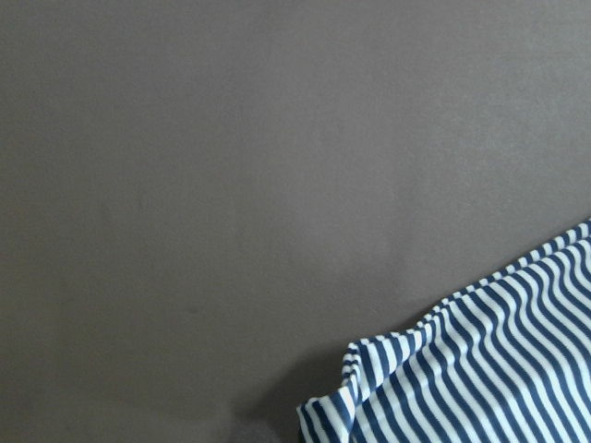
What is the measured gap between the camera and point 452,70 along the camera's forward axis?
18.6 centimetres

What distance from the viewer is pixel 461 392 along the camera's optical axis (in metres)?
0.17

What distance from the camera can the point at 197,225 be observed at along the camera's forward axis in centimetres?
16.8

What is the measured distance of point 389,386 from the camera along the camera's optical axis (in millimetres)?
167

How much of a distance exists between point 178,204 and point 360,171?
2.93 inches

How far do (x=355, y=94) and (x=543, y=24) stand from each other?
3.78 inches

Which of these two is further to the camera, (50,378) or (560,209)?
(560,209)

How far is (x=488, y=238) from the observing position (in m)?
0.18

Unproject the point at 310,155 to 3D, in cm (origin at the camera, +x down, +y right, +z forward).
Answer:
(-2.8, 0.6, 17.6)

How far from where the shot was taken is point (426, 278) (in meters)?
0.18

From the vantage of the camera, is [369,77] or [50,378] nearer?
[50,378]

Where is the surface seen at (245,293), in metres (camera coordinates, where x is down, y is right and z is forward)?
(0.027, -0.020, 0.168)

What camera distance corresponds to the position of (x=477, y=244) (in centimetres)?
18.1

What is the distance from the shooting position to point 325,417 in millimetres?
154

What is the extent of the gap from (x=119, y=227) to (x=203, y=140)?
0.153 ft

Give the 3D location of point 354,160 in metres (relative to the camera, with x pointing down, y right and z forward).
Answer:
(-0.026, 0.024, 0.178)

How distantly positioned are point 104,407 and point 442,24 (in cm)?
20.8

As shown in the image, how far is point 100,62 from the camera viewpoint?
0.17 meters

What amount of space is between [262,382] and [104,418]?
0.06m

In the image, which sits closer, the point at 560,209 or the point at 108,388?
the point at 108,388

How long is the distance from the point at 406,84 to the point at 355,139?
3.3 centimetres
